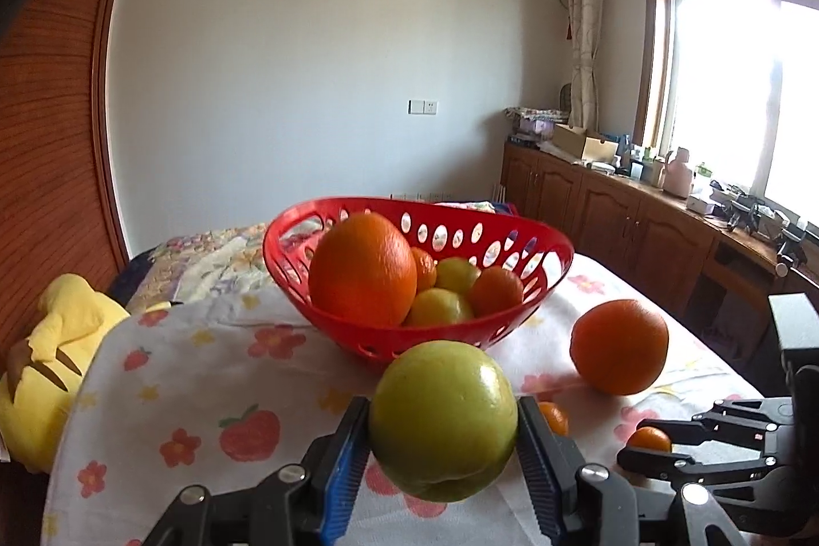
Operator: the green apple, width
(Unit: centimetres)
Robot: The span of the green apple from edge to edge is 4.4 cm.
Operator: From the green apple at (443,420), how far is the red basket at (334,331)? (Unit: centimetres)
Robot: distance from the green apple to the red basket is roughly 13.3 cm
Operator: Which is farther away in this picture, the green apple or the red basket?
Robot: Given the green apple and the red basket, the farther one from the lens is the red basket.
